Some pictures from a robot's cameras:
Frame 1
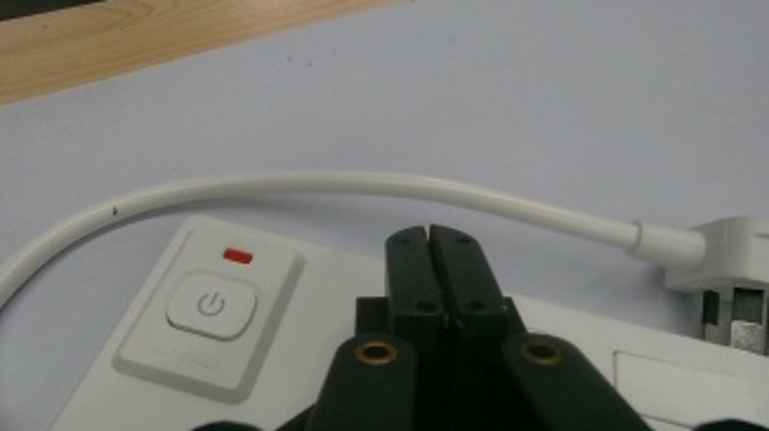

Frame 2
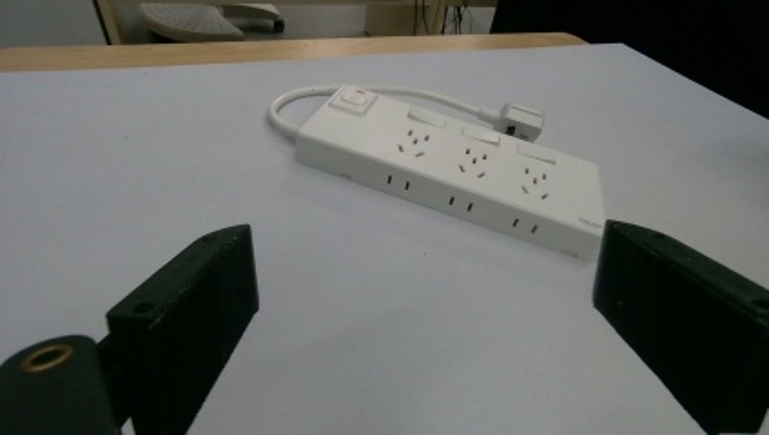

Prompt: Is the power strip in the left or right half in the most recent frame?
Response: Right.

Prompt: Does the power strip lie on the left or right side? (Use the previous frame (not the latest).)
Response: Left.

